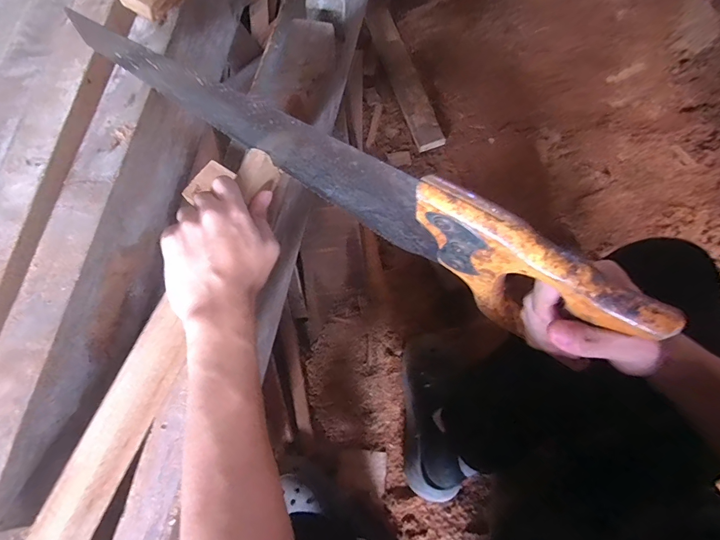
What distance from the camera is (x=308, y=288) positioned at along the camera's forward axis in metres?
0.750

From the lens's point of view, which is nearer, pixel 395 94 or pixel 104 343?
pixel 104 343

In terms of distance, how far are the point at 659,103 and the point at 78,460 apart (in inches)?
47.40

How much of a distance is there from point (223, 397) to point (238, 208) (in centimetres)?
14.7

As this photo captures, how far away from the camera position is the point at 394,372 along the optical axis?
721mm

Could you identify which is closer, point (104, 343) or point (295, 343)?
point (104, 343)

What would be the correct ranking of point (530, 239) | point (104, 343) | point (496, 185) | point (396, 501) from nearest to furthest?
point (530, 239) → point (104, 343) → point (396, 501) → point (496, 185)

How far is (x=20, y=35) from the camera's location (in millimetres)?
434

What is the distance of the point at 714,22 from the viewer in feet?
3.162

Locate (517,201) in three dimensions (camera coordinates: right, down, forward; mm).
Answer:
(325, -144, 852)

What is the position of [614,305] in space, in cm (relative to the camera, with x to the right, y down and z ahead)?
(15.1, 2.1, 25.0)

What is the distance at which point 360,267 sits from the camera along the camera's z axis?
2.490 ft

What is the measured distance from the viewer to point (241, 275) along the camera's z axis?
0.984ft

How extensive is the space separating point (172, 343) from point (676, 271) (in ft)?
1.919

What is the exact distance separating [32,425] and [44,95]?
347mm

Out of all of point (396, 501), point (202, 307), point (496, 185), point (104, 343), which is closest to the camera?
point (202, 307)

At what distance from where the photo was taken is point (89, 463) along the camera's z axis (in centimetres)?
27.0

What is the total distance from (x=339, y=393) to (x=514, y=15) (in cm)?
98.7

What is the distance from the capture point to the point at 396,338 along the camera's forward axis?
0.739 meters

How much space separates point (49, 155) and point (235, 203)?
0.815ft

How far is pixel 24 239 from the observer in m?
0.362

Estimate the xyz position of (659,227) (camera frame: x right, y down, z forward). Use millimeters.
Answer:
(584, -85, 825)

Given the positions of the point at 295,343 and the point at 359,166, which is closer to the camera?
the point at 359,166
